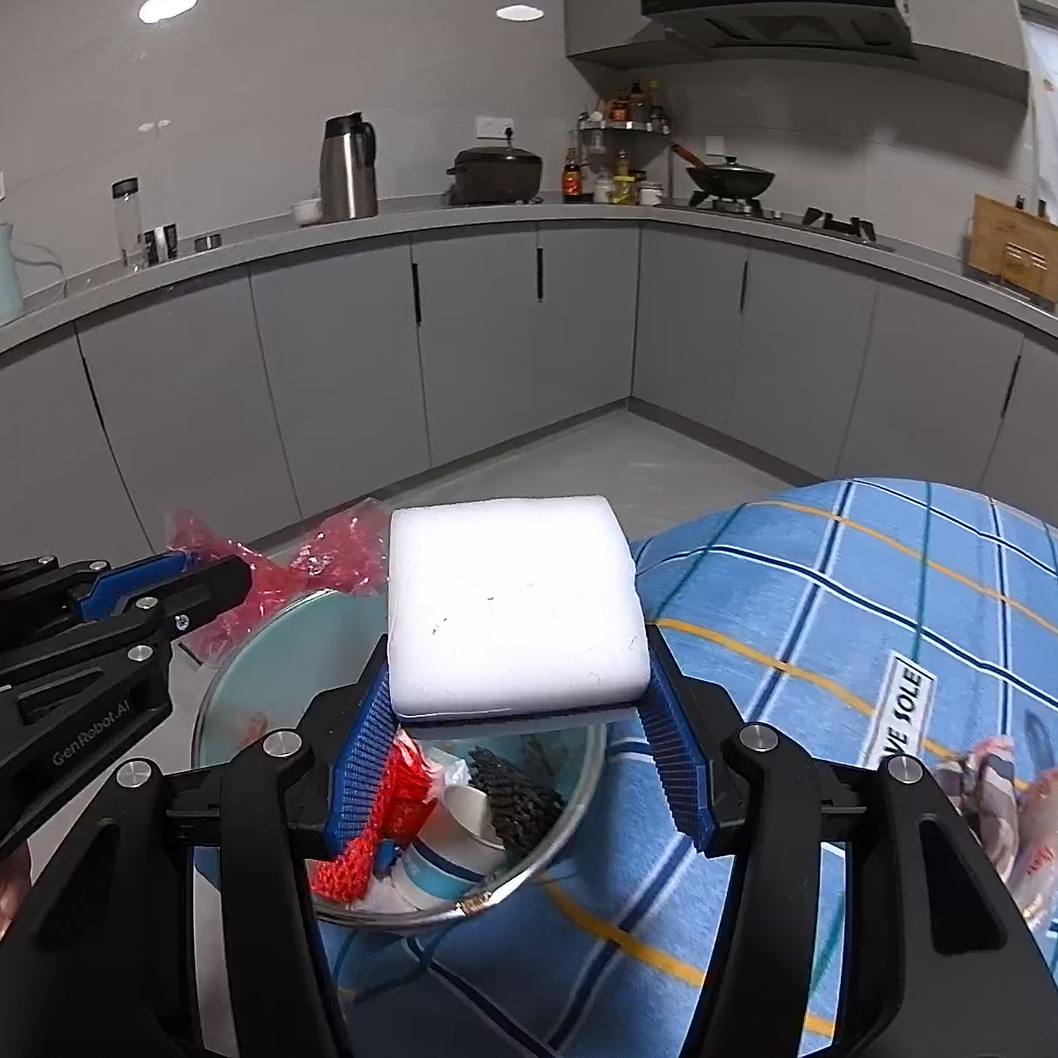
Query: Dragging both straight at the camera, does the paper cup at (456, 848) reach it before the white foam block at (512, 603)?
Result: no
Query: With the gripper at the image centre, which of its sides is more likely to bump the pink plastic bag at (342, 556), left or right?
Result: left
